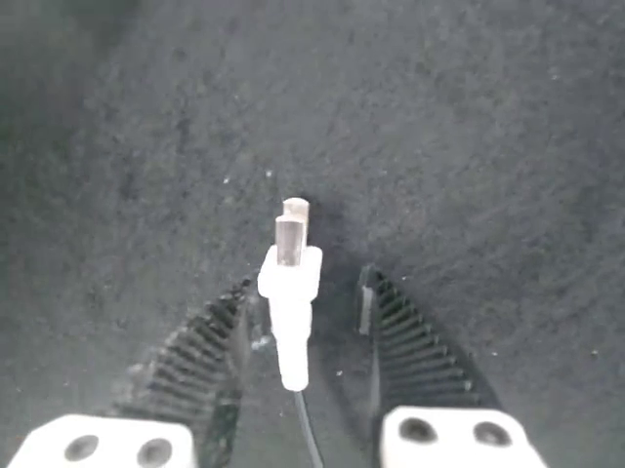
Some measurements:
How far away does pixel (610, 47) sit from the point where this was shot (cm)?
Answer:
Pixel (610, 47) sits about 10.3 centimeters away.
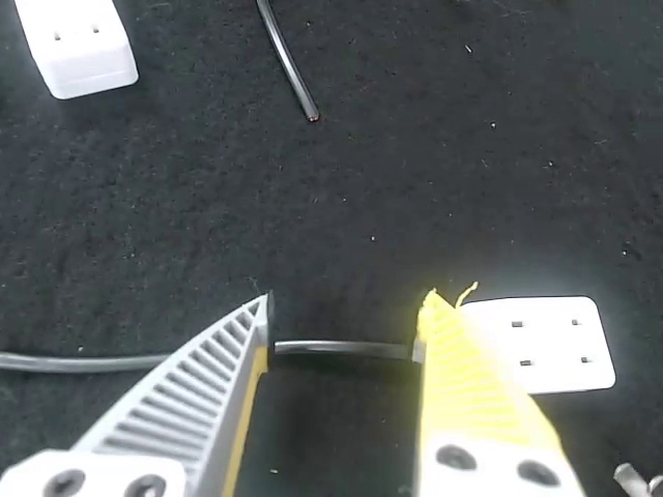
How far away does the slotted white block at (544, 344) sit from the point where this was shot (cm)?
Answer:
The slotted white block at (544, 344) sits about 14.7 centimeters away.
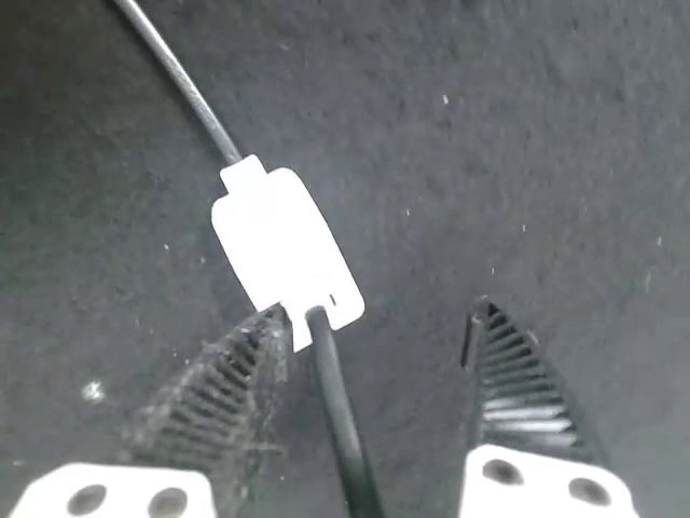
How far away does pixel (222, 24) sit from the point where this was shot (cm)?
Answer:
Pixel (222, 24) sits about 13.3 centimeters away.
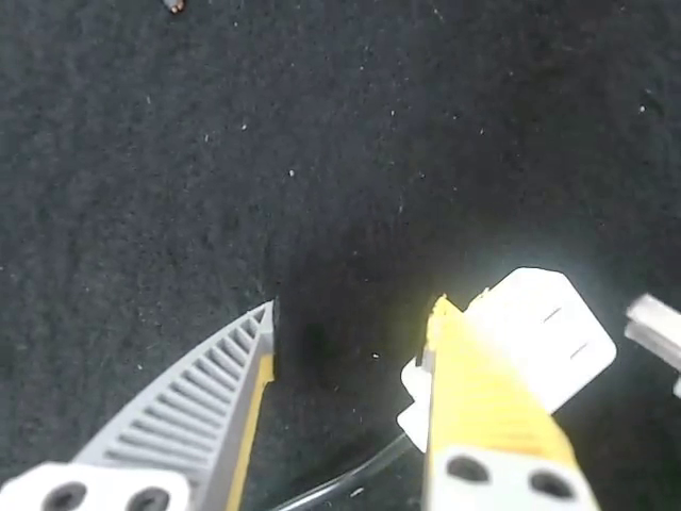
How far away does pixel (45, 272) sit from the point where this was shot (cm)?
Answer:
Pixel (45, 272) sits about 13.1 centimeters away.
